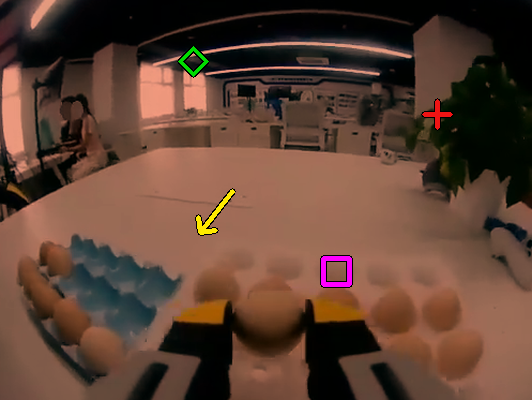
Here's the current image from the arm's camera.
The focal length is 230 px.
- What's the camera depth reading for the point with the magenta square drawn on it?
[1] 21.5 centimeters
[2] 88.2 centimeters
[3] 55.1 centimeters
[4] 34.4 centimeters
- 1
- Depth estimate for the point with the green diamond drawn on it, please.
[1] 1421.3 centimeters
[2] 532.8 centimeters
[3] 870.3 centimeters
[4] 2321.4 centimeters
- 2
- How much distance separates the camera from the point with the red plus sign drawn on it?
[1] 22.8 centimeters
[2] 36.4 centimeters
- 2
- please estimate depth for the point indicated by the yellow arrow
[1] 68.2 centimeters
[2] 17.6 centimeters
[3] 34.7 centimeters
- 3
